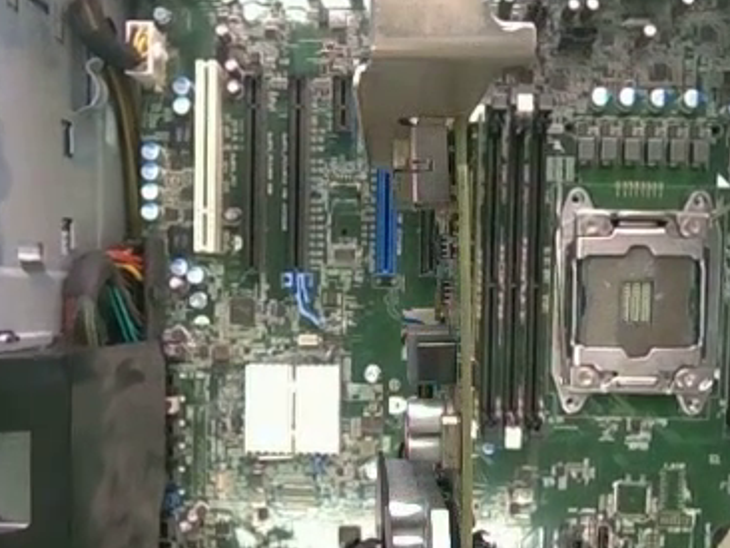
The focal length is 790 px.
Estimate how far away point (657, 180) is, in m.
0.359
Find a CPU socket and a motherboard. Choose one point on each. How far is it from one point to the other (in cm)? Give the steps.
CPU socket: at (635, 274), depth ≈ 35.9 cm
Motherboard: at (653, 224), depth ≈ 35.8 cm
Offset across the image ≈ 2.4 cm
Depth offset = 35.9 - 35.8 = 0.1 cm
Distance = √(offset across the image² + depth offset²) = √(2.4² + 0.1²) = 2.4 cm
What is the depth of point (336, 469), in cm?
37.0
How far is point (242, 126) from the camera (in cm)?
36.3
